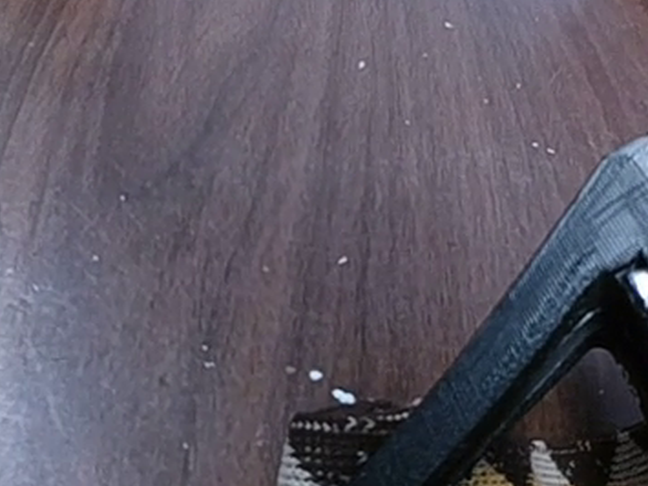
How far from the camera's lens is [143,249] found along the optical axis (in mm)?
125

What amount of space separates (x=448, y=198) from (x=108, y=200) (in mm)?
84

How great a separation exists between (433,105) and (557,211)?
0.156 feet

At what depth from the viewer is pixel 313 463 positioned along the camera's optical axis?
0.109m

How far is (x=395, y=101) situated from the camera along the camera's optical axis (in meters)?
0.173

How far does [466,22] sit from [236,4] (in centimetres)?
8.4

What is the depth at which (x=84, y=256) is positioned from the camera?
0.120 meters

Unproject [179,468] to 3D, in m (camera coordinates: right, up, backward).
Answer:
(-0.026, -0.040, -0.103)

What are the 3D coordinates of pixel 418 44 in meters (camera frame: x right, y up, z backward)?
(0.030, 0.065, -0.193)

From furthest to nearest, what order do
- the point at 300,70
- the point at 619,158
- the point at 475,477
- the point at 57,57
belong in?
the point at 300,70 → the point at 57,57 → the point at 475,477 → the point at 619,158

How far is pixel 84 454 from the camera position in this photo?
0.100m

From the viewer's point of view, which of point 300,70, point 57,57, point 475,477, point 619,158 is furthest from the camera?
point 300,70

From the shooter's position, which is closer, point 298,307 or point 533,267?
point 533,267

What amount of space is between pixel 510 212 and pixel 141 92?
0.333ft

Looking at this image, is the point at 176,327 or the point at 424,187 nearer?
the point at 176,327

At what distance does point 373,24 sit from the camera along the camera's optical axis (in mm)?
192

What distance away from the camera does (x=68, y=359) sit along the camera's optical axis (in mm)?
108

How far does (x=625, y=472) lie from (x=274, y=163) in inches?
4.37

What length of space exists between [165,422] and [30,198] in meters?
0.057

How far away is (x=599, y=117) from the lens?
207mm

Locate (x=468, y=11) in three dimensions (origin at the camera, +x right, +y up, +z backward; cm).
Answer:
(5.2, 8.7, -21.6)

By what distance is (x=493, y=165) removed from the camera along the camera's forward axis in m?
0.172

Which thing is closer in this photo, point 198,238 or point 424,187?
point 198,238
